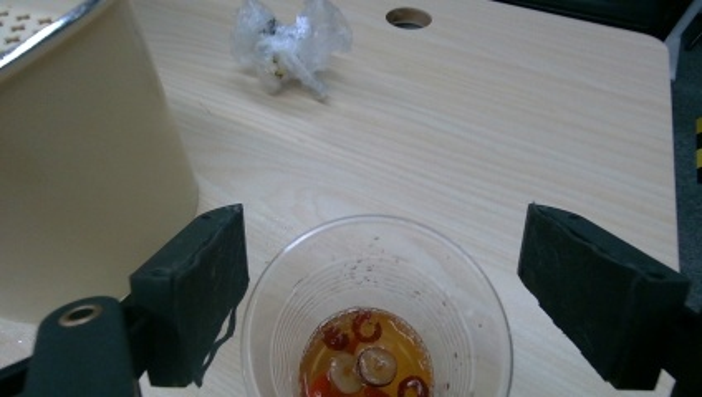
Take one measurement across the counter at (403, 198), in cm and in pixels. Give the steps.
Real span ≈ 31.9 cm
Opposite edges: (201, 198), (673, 198)
Apparent span = 673 − 201 = 472 px
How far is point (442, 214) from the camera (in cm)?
23.2
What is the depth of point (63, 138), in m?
0.13
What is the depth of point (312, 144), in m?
0.27
